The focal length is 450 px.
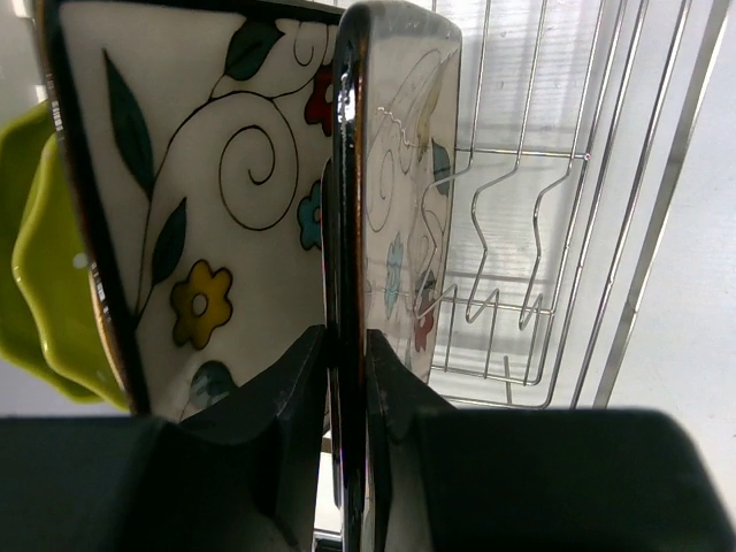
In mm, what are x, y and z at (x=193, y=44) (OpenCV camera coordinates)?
(-51, -72, 134)

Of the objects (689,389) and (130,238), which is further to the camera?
(689,389)

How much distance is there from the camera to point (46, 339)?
19.4 cm

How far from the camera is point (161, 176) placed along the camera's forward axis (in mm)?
138

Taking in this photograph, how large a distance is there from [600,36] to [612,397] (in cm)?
26.3

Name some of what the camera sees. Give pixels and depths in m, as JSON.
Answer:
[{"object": "square dark-rimmed floral plate", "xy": [397, 183], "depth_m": 0.185}]

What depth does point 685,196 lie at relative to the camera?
0.944 feet

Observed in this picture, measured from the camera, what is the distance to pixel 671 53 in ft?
0.85

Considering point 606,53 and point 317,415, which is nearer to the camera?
point 317,415

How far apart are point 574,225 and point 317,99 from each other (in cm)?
20.7

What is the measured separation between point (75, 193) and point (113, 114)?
0.02m

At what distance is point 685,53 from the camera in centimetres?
25.8

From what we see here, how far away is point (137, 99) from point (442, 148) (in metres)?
0.16

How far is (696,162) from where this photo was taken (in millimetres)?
279

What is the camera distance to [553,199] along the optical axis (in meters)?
0.31

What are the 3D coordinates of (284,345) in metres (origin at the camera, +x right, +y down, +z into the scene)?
(-0.037, 0.029, 0.212)

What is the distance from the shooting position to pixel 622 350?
340mm
